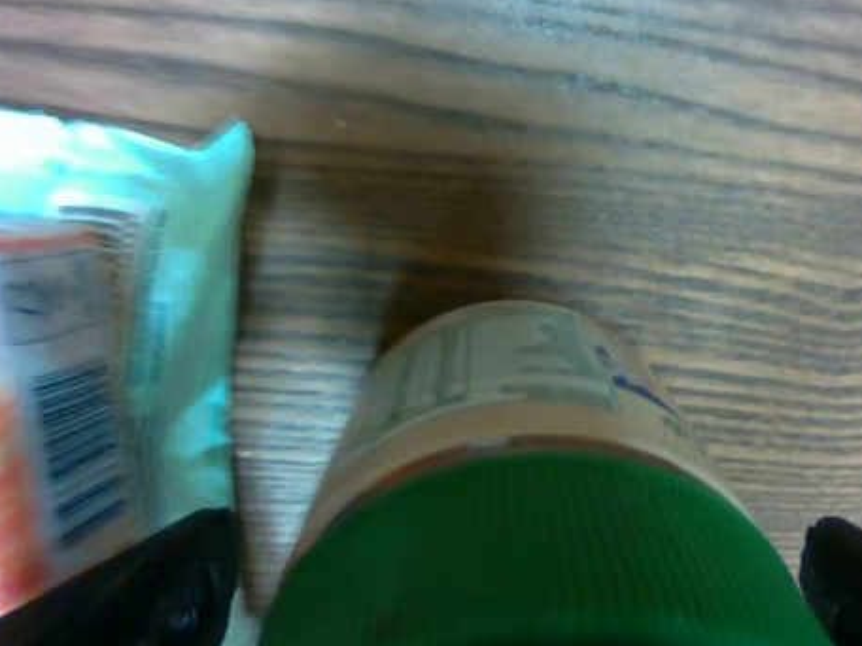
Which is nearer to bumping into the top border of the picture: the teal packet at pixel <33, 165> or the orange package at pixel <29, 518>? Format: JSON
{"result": "the teal packet"}
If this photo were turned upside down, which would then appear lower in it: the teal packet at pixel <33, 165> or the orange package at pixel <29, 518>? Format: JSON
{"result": "the teal packet"}
